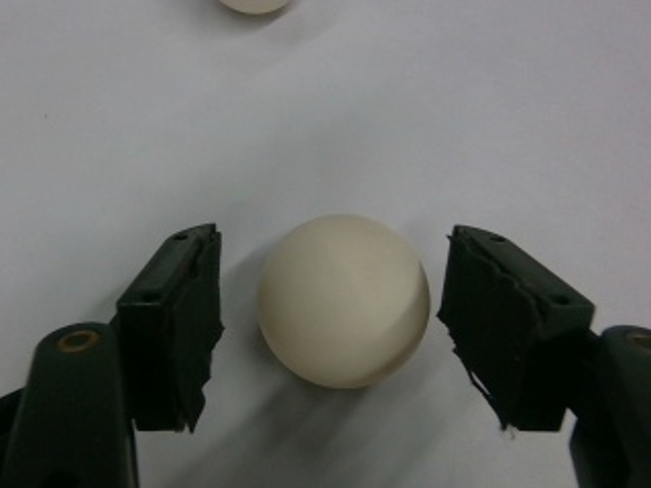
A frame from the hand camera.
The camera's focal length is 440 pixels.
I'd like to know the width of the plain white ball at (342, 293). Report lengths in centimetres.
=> 3.3 cm
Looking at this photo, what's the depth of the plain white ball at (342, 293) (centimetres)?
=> 8.1 cm
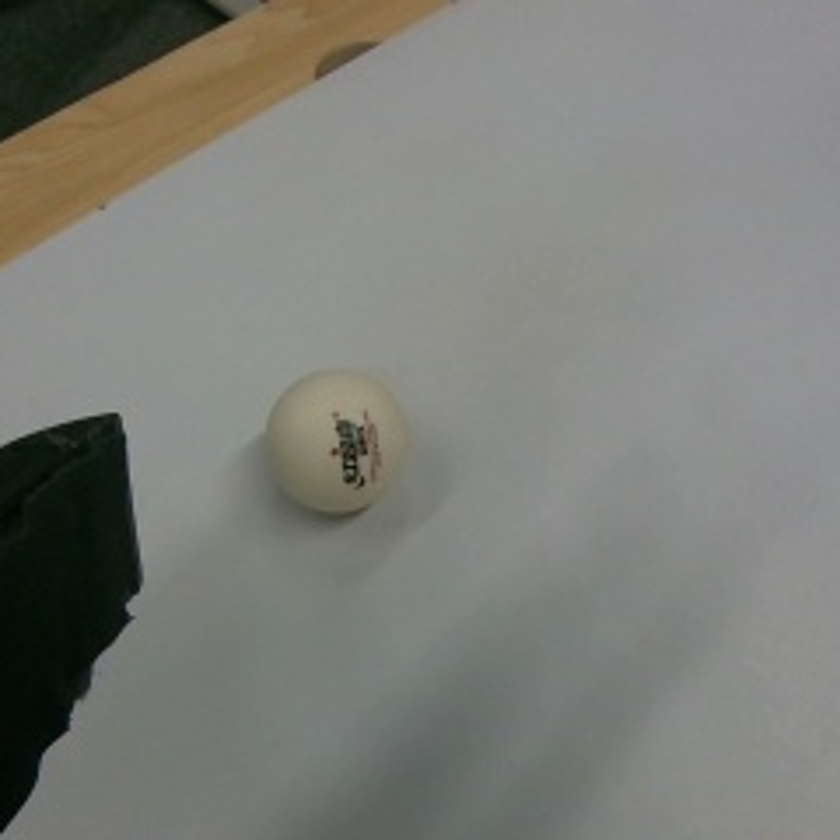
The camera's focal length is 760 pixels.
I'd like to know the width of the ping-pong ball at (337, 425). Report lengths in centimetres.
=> 3.8 cm
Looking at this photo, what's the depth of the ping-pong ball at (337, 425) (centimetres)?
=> 19.9 cm
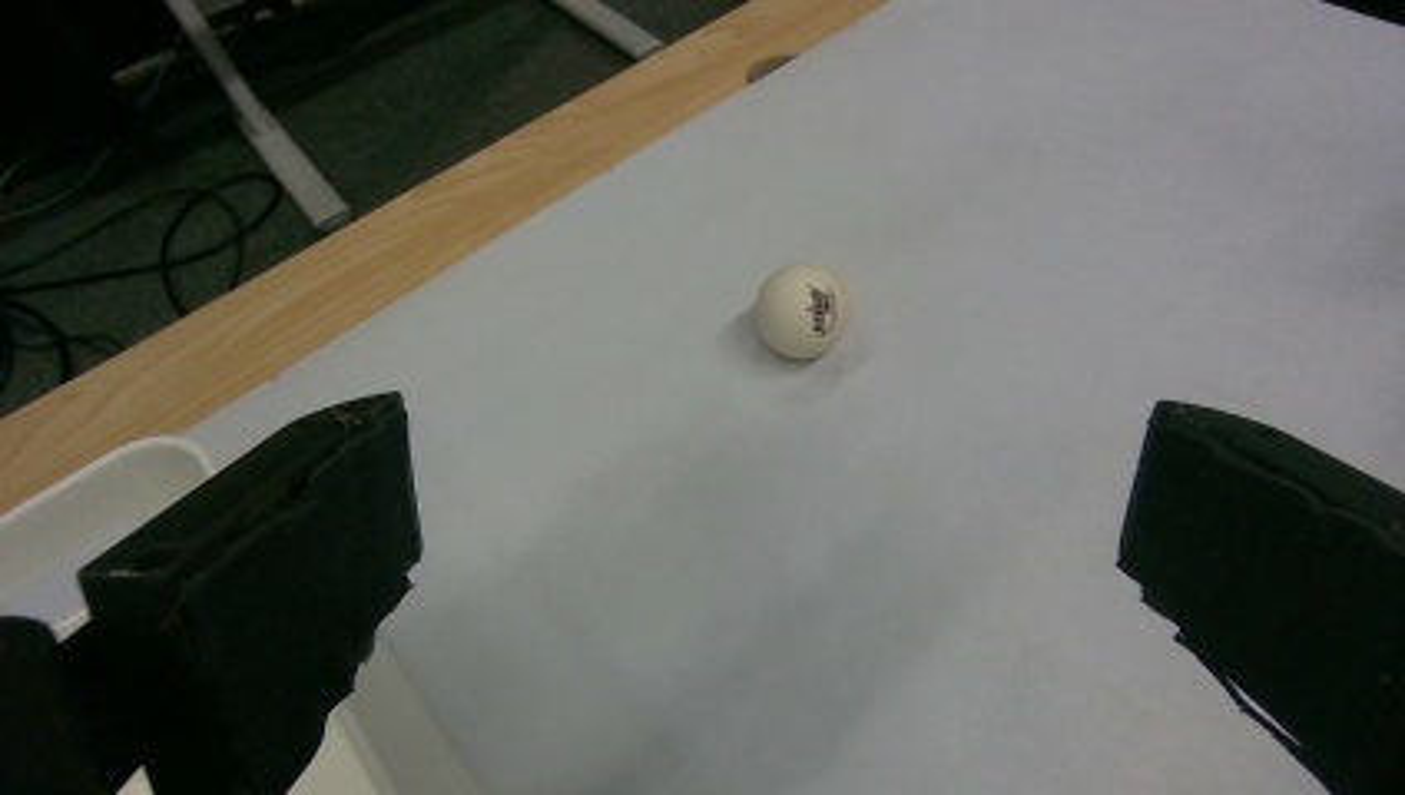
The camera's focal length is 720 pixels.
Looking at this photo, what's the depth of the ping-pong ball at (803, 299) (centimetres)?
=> 28.8 cm
